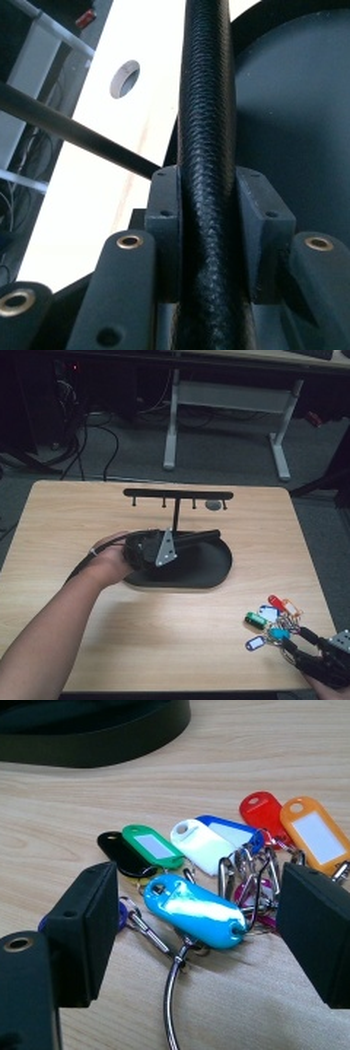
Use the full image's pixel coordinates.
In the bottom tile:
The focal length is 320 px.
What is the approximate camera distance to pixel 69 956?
7.2 centimetres

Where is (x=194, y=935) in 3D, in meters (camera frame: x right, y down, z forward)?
(0.008, 0.026, 0.135)

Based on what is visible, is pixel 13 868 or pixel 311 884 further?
pixel 13 868

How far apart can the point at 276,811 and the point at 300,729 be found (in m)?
0.117

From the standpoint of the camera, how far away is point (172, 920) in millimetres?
138

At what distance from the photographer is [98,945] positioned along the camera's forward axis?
0.079m

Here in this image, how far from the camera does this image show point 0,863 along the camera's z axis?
0.676 feet

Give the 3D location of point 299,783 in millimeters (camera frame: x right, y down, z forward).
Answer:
(82, -60, 209)

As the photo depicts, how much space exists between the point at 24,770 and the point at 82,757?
0.222 ft

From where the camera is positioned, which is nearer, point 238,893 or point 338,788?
point 238,893

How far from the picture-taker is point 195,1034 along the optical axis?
12.0cm

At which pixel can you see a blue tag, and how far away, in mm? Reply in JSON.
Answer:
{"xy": [195, 912], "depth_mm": 136}

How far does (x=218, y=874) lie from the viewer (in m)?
0.158

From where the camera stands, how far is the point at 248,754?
24.3 centimetres

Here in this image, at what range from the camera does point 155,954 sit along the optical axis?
14.4 centimetres

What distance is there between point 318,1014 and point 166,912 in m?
0.070

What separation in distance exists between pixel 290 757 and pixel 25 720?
0.320 m

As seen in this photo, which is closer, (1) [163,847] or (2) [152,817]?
(1) [163,847]
